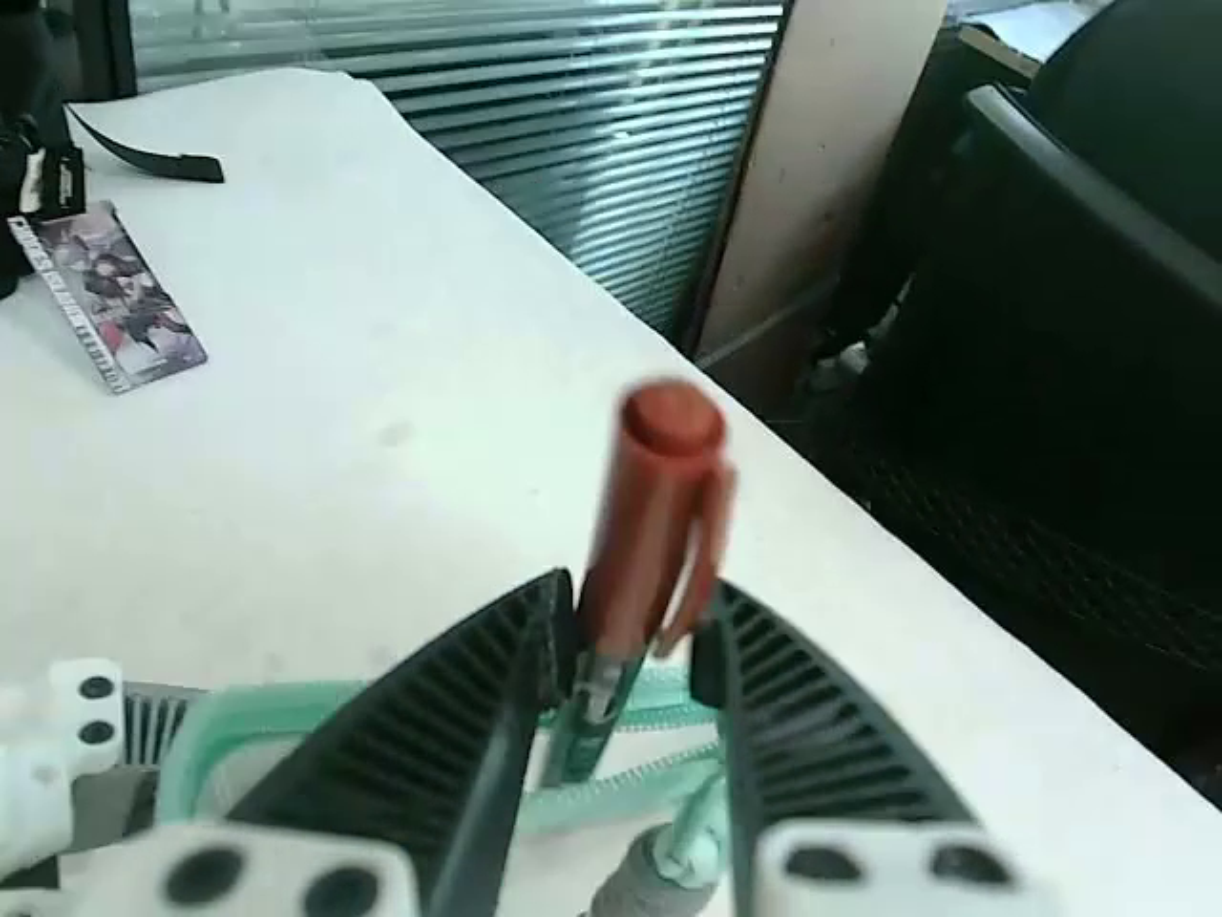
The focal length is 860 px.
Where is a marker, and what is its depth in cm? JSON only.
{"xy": [669, 491], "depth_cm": 10.8}
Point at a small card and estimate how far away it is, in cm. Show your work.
Location: (134, 333)
Endpoints: (66, 316), (146, 265)
Apparent size = √((146 - 66)² + (316 - 265)²) = 95 px
True size ≈ 4.3 cm
Distance = focal length · true size / apparent size = 860 · 4.3 / 95 = 38.9 cm
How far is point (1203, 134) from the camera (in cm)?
53.2
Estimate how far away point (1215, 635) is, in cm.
62.2
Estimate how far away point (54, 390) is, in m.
0.40
